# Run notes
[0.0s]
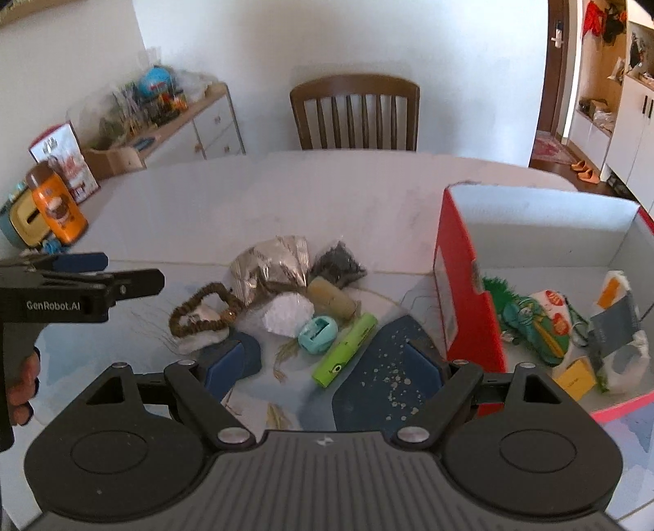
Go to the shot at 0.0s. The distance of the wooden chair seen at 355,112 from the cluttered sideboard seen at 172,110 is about 66.8 centimeters.
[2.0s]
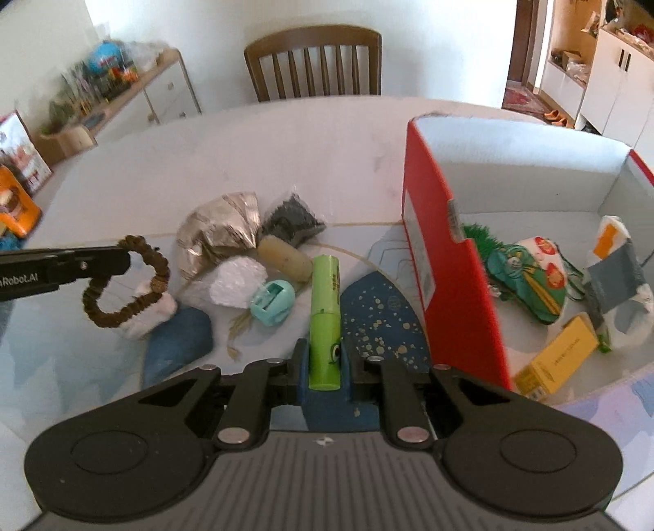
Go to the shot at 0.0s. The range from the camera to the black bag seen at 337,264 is 32.1 centimeters.
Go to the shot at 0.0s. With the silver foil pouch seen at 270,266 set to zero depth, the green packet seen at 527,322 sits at -7.6 centimeters.
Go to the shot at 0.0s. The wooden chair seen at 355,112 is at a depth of 101.5 centimeters.
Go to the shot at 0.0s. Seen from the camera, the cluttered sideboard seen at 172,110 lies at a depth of 88.4 centimeters.
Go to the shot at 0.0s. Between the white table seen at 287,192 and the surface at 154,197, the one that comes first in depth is the white table seen at 287,192.
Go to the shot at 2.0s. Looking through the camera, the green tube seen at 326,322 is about 15.2 centimeters away.
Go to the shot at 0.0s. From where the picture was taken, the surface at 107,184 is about 65.7 centimeters away.
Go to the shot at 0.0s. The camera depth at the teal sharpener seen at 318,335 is 27.2 centimeters.
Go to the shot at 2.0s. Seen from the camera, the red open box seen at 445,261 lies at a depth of 17.1 centimeters.
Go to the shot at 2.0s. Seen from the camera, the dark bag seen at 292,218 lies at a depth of 27.6 centimeters.
